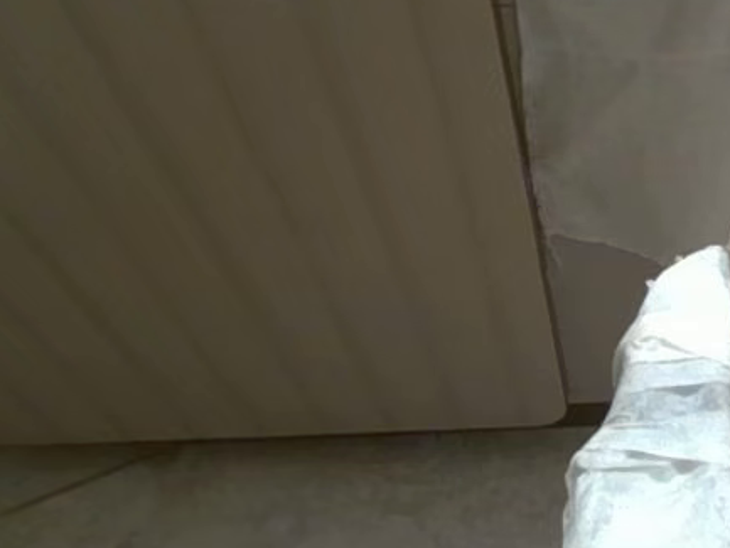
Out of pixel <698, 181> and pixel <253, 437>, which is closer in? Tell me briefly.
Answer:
Depth-wise, of pixel <698, 181> and pixel <253, 437>, the nearer is pixel <698, 181>.
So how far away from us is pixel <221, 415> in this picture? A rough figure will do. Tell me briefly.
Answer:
The depth of pixel <221, 415> is 77 cm.
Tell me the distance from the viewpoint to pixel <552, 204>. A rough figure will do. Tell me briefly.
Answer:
Judging by eye, pixel <552, 204> is 56 cm from the camera.
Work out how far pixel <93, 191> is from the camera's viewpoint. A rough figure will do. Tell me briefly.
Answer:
In camera coordinates, pixel <93, 191> has a depth of 58 cm.
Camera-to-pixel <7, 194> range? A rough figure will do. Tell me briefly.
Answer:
The z-distance from the camera to pixel <7, 194> is 60 cm.
